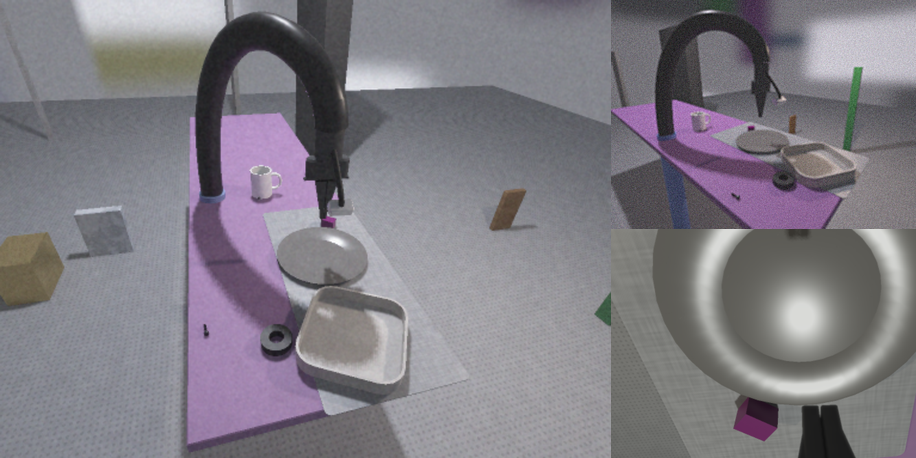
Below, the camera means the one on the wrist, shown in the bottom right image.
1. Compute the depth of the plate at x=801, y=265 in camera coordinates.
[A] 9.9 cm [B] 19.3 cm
[B] 19.3 cm
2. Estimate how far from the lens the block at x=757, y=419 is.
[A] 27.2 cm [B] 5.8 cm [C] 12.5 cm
[A] 27.2 cm
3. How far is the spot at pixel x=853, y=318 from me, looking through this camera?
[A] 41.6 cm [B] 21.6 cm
[B] 21.6 cm
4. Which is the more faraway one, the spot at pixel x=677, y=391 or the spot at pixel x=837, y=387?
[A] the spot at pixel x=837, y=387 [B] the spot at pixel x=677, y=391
[B] the spot at pixel x=677, y=391
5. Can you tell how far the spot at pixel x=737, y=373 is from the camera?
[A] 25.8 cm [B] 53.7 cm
[A] 25.8 cm
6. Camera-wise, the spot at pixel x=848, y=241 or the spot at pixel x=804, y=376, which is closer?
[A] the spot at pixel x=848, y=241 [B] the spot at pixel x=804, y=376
[A] the spot at pixel x=848, y=241
